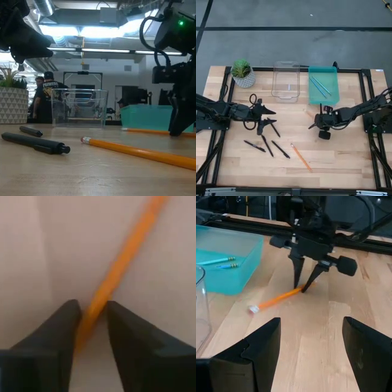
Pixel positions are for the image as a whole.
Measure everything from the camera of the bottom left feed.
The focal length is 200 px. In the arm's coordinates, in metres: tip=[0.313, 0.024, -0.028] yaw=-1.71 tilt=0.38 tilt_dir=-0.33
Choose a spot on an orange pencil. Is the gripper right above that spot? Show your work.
Orange pencil: at (135, 241)
Spot straight below the gripper: (91, 316)
Error right in the image ≈ 0.019 m
Error up in the image ≈ 0.038 m
Image right, in the arm's axes = (cos(yaw), sin(yaw)) = (cos(-1.71), sin(-1.71)) = (-0.139, -0.990)
Image up, in the arm's axes = (-sin(yaw), cos(yaw)) = (0.990, -0.139)
Move = error right × image right + error up × image up = 0.019 × (-0.139, -0.990) + 0.038 × (0.990, -0.139) = (0.035, -0.024) m
New position = tip + move = (0.313, 0.024) + (0.035, -0.024) = (0.348, 0.000) m
Length of the move = √(0.035² + (-0.024)²) = 0.042 m
Lined up (within 0.02 m)? 0.042 ≥ 0.02, so no
